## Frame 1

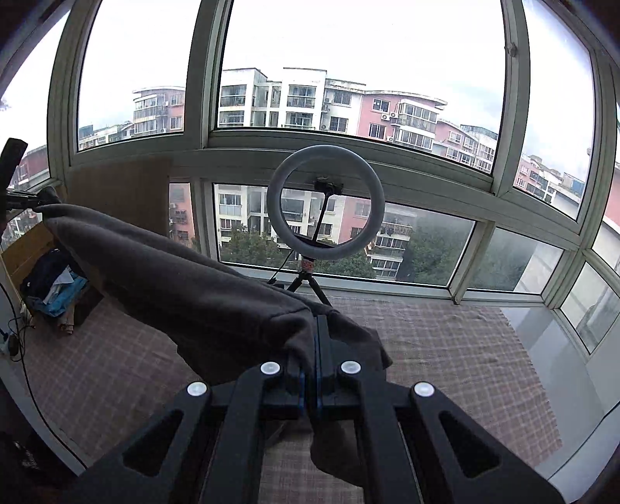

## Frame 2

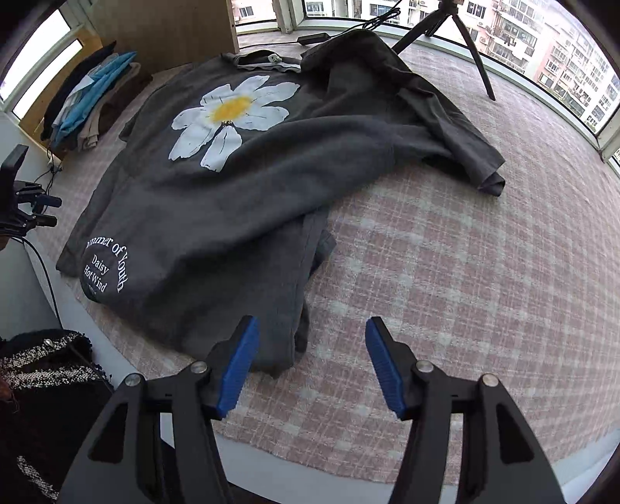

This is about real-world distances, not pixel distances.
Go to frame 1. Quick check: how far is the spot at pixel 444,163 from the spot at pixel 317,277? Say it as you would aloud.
Five hundred five millimetres
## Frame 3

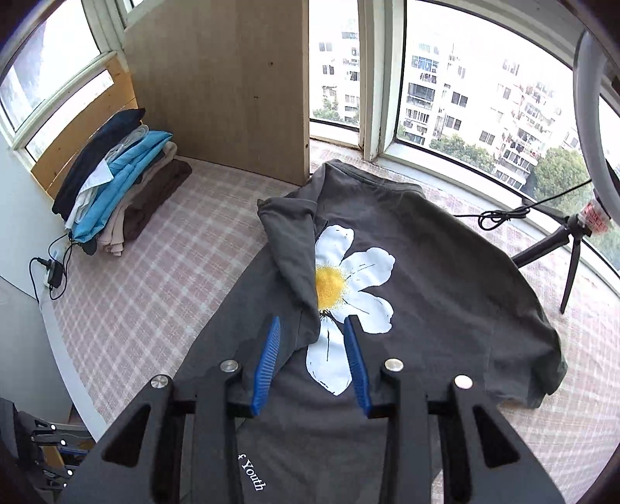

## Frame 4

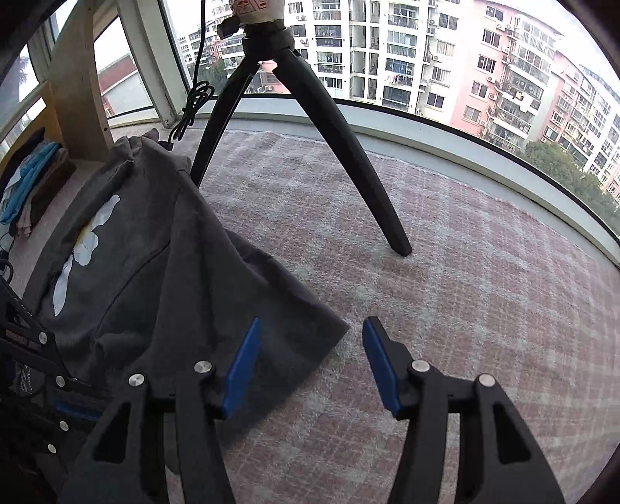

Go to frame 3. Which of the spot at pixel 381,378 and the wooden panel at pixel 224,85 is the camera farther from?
The wooden panel at pixel 224,85
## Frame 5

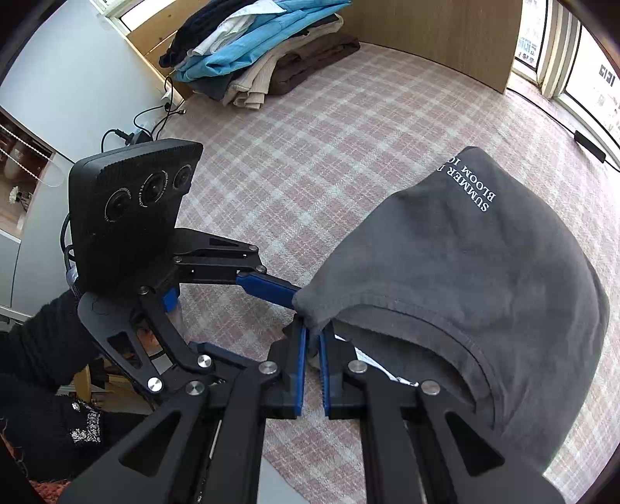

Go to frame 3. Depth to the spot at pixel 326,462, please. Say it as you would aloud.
One hundred seventy-two millimetres
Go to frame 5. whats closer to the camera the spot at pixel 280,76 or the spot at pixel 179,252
The spot at pixel 179,252
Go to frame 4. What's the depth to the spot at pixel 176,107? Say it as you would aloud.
Three hundred twenty-three millimetres
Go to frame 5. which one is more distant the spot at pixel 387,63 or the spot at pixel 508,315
The spot at pixel 387,63
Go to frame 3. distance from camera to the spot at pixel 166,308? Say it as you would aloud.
Two hundred ninety millimetres
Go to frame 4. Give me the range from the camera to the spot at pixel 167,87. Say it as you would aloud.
Two hundred ninety millimetres
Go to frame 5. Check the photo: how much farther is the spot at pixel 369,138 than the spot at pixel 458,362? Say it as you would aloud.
One hundred twelve millimetres
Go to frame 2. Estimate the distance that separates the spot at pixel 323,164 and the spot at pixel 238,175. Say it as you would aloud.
Eighty-one millimetres
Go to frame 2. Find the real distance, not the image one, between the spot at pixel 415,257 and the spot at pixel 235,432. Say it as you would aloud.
Two hundred twenty-two millimetres
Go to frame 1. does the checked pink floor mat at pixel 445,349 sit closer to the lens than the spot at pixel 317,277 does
Yes
